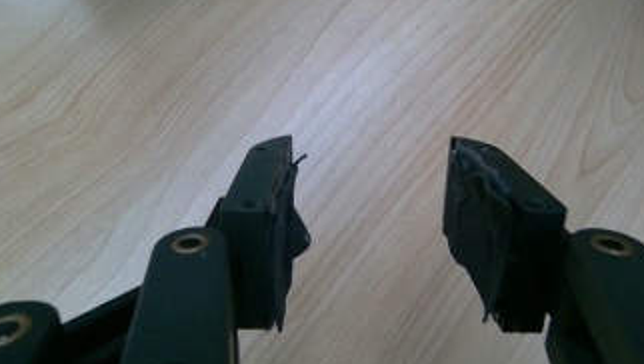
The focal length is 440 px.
Give the depth of the surface at column 47, row 21 relative to the camera. Give it in mm.
181 mm
Given the surface at column 253, row 219 and the surface at column 437, row 73, return the one closer to the camera.
the surface at column 253, row 219
Tell me if the surface at column 71, row 13 is beyond 100 mm from the camera. Return a boolean.
true
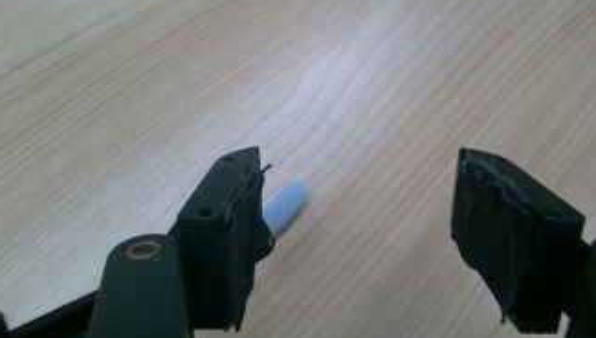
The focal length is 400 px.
Give the depth of the surface at column 364, row 175 relative to the camera. Give it in mm.
173 mm
Tell me if the surface at column 474, row 289 is beyond 100 mm from the camera. Return a boolean.
true
